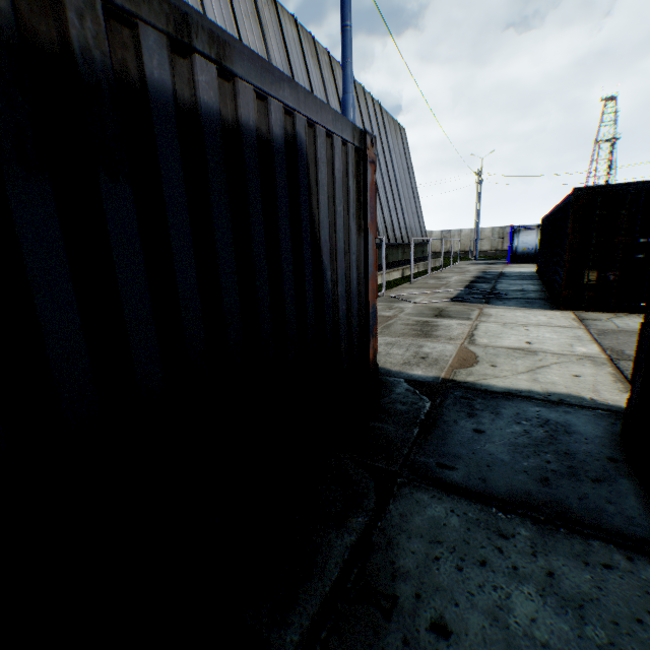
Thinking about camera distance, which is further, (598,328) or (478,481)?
(598,328)

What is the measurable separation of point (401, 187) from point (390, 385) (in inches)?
905

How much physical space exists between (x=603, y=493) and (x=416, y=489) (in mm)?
1345

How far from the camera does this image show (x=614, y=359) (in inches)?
196

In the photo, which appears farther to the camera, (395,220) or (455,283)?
(395,220)

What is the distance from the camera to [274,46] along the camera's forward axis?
12.2 metres

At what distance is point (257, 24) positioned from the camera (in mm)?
11461

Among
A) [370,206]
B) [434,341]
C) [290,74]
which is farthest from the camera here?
[290,74]

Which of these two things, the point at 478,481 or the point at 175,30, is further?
the point at 478,481

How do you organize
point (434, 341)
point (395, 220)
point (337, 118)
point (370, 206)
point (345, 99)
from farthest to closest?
point (395, 220), point (345, 99), point (434, 341), point (370, 206), point (337, 118)

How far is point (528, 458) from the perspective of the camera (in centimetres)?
280

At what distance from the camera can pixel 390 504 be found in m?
2.38

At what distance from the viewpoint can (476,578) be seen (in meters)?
1.82

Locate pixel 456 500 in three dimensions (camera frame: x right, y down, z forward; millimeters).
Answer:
(965, 1286, 2385)

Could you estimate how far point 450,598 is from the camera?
173 cm

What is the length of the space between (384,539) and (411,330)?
17.9 feet

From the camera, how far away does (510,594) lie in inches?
68.2

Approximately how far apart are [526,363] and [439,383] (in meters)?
1.66

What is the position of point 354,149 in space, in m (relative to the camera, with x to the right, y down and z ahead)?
(0.30, -1.78, 3.30)

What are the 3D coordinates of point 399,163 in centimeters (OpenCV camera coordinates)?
(564, -1224, 2455)

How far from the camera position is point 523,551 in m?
1.97

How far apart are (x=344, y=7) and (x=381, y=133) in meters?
16.6

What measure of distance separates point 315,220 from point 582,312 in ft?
28.0
